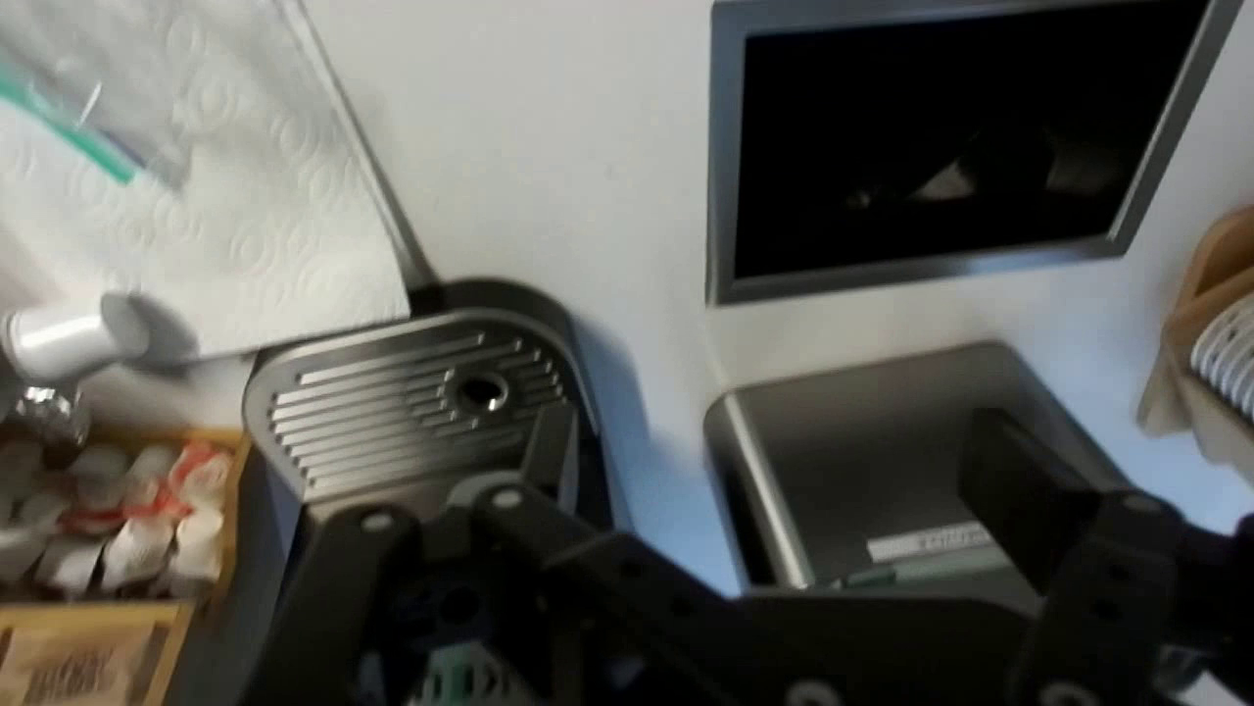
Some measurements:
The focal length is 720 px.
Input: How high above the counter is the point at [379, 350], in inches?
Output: 1.6
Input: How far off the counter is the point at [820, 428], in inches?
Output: 2.2
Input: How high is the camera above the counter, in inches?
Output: 14.5
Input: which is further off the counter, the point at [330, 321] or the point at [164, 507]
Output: point at [164, 507]
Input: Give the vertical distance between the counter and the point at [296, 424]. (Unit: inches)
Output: 1.7
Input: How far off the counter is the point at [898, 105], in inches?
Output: 0.0
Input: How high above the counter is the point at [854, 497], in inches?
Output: 4.6
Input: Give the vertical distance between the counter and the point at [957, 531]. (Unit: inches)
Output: 6.0
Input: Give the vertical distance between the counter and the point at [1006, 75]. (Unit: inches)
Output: 0.0
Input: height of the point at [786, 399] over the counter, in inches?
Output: 0.9
